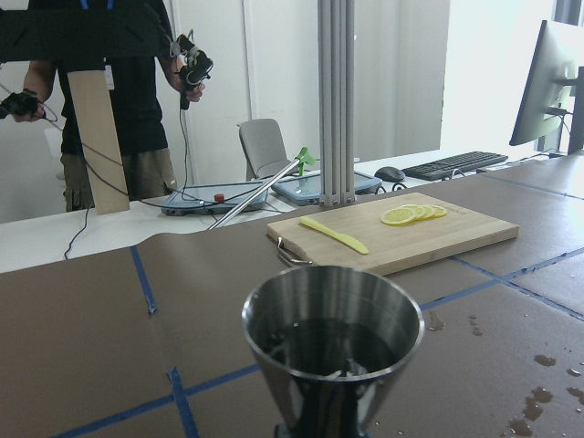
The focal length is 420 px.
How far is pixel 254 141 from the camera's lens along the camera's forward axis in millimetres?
2182

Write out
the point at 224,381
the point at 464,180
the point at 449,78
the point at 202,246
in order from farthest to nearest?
1. the point at 449,78
2. the point at 464,180
3. the point at 202,246
4. the point at 224,381

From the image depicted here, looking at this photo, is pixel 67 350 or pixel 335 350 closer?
pixel 335 350

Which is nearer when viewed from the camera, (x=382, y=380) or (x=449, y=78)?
(x=382, y=380)

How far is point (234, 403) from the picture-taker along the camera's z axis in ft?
1.183

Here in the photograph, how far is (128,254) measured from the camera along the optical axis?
685mm

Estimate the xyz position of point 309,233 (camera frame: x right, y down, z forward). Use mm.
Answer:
(28, 19, 673)

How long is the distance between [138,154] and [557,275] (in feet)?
4.771

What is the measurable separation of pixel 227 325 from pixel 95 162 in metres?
0.919

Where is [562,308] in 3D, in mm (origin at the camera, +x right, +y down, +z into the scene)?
(297, 96, 465)

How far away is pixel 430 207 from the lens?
730mm

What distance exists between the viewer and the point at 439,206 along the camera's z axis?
761mm

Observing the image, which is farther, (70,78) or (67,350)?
(70,78)

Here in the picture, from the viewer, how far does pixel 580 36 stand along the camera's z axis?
4.081ft

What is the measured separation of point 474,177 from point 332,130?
1.359 ft

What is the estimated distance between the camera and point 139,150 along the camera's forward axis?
161.0 centimetres

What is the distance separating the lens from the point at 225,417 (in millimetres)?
347

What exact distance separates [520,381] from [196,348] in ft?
0.997

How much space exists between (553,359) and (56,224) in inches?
47.94

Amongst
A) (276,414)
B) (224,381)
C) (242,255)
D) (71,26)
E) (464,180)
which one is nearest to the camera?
(276,414)

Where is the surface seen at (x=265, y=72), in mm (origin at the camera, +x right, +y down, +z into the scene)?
(-167, -941, 2681)

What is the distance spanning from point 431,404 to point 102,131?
1136 mm

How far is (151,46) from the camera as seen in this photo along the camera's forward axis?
1183mm
